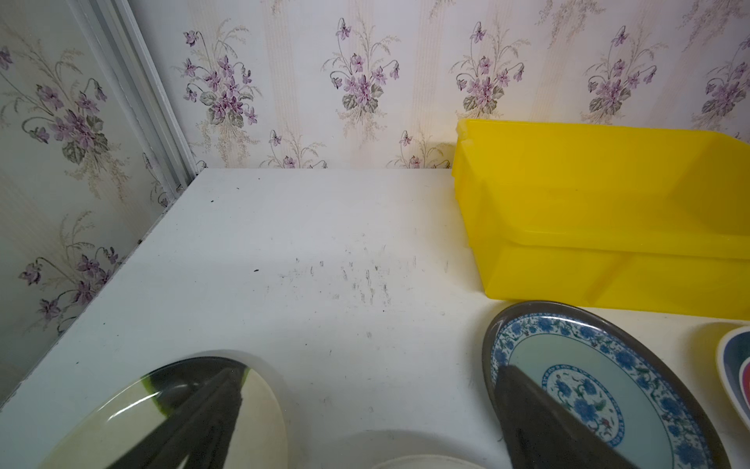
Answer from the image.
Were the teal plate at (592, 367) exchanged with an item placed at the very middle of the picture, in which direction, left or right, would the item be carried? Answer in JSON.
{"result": "right"}
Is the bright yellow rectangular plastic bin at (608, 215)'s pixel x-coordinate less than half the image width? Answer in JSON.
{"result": "no"}
